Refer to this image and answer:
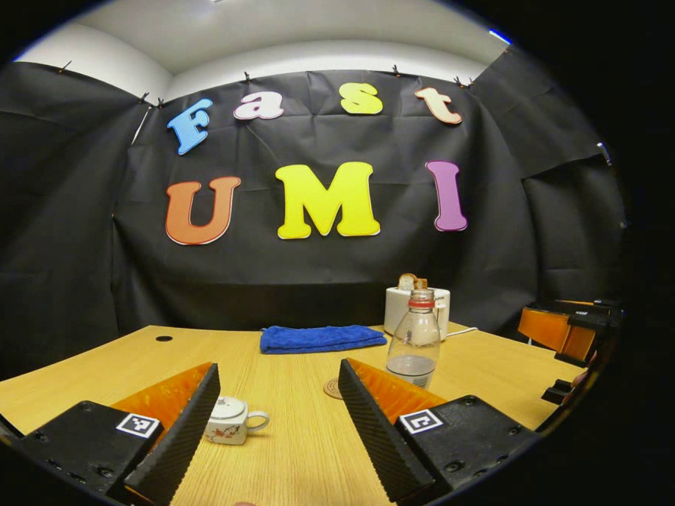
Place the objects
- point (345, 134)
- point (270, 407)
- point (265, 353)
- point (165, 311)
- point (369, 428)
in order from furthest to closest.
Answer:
point (345, 134) → point (165, 311) → point (265, 353) → point (270, 407) → point (369, 428)

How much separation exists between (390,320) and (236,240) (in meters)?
0.567

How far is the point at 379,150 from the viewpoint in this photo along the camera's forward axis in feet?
2.752

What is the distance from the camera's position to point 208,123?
0.822 m

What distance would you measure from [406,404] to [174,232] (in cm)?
90.0

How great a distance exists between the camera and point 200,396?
3.30 inches

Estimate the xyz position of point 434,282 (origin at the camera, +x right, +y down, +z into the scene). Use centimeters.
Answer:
(34.2, 10.7, 79.1)

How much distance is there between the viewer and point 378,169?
32.48 inches

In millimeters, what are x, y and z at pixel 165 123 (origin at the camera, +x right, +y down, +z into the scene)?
(-775, -758, 797)

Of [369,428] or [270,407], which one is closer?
[369,428]

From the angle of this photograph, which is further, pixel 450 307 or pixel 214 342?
pixel 450 307

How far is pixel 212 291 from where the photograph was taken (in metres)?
0.709

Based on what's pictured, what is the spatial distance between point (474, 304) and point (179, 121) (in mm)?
1548

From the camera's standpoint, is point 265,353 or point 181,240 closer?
point 265,353

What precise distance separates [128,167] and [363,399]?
1.239 meters

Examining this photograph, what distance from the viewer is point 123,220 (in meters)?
0.674

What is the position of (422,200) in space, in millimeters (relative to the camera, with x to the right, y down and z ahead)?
(314, -211, 814)

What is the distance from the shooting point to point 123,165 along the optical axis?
2.281 ft

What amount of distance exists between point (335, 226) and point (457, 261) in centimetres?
46.5

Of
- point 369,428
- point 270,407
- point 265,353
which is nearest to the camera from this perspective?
point 369,428

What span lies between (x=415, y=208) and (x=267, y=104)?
2.614 feet

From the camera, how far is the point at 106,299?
1.887 ft

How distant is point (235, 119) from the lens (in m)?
0.833
